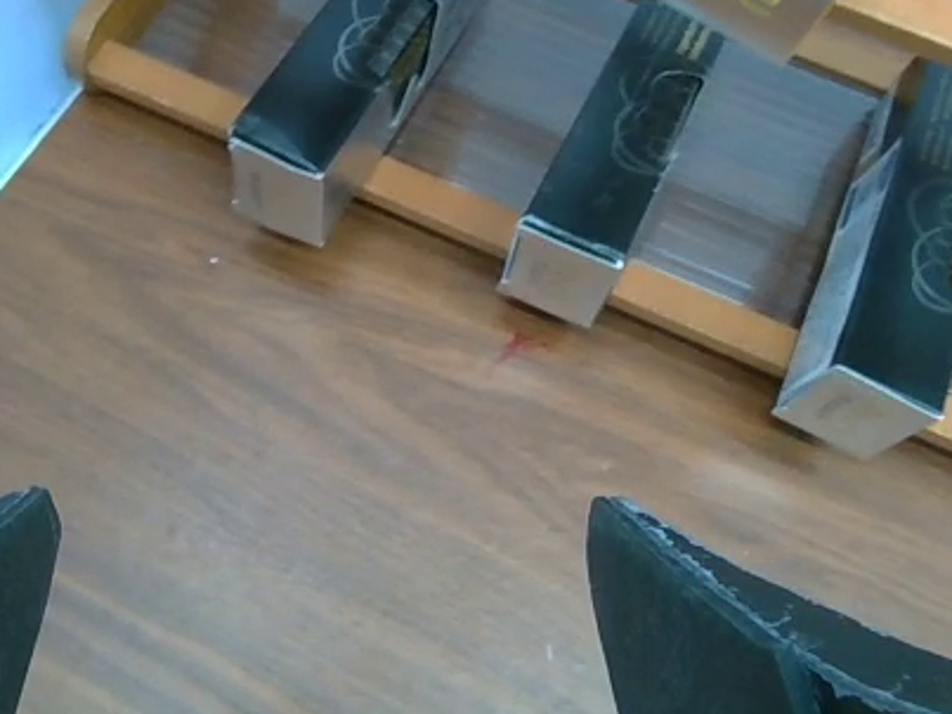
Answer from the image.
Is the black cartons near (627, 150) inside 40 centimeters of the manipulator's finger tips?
yes
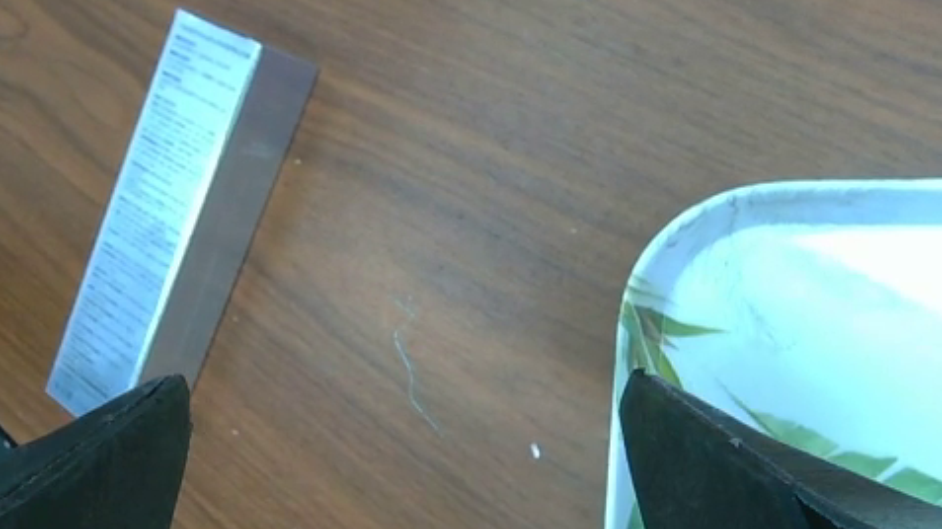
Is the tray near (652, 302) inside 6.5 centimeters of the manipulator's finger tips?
no
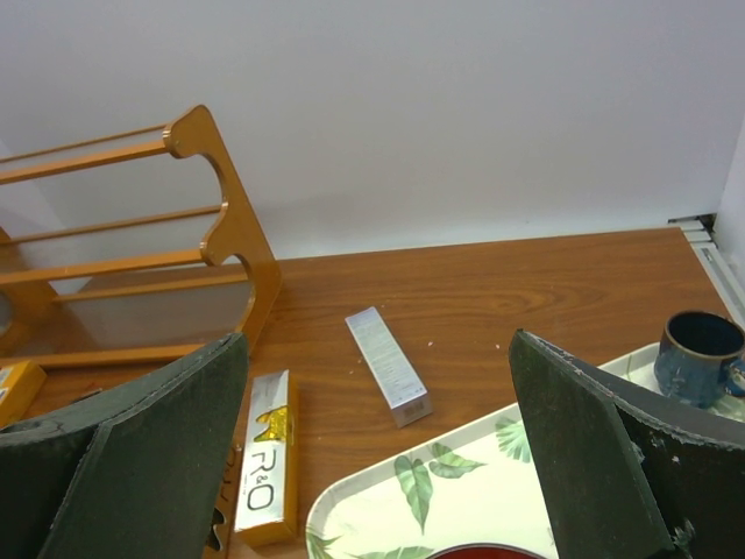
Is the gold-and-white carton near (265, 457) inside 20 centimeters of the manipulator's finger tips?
no
